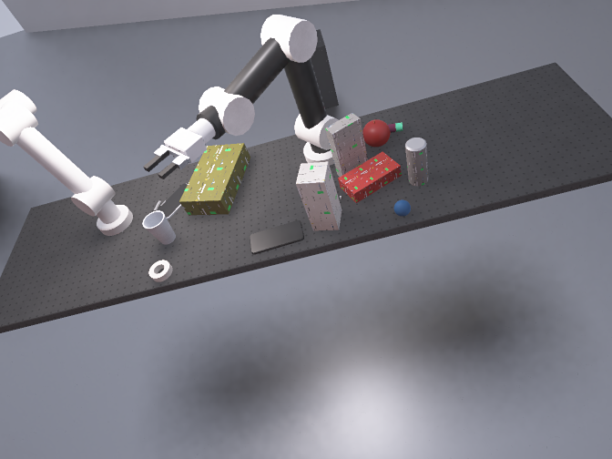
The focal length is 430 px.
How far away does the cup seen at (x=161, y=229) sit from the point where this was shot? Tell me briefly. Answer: Estimated at 4.0 ft.
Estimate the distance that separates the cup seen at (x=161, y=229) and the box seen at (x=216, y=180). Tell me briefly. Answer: My estimate is 0.7 ft.
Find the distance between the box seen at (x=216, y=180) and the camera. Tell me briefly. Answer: Maybe 4.3 ft.
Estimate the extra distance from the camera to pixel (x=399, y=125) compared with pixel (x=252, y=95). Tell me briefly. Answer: Depth difference is 0.9 ft.
